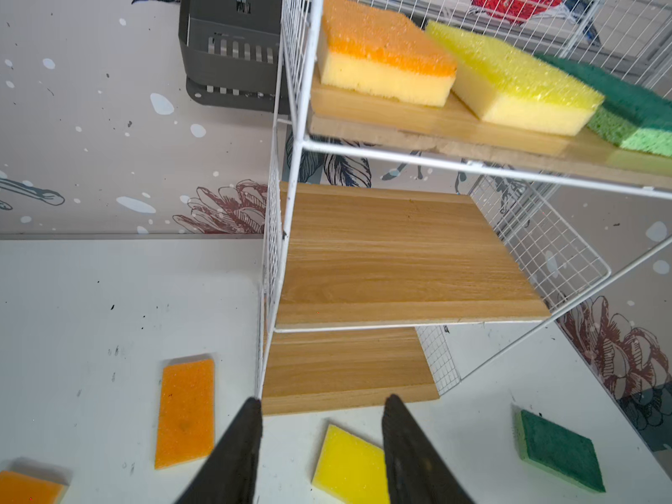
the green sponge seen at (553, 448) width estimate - 7.7 cm.
